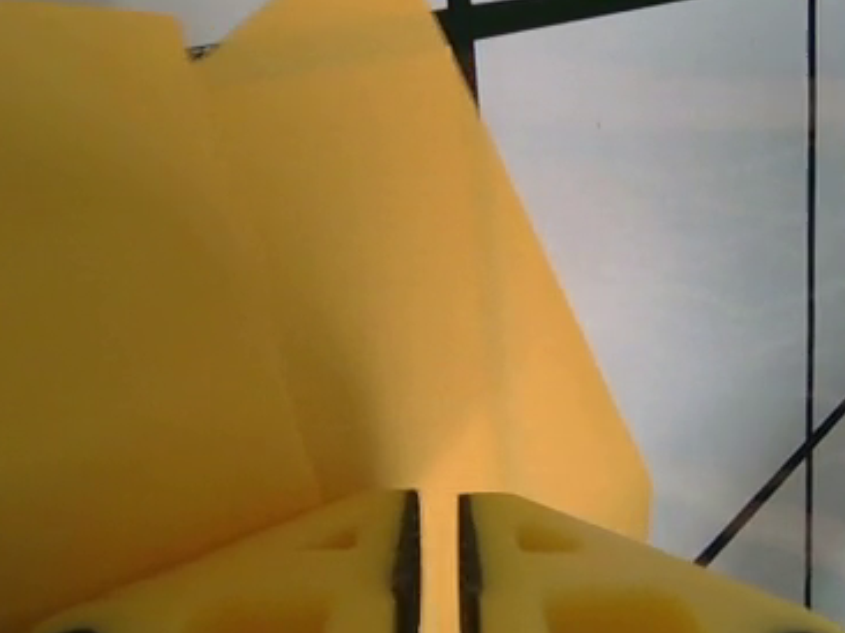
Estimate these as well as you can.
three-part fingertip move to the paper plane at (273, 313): Left 1.6 centimeters, up 2.5 centimeters, forward 0.3 centimeters.
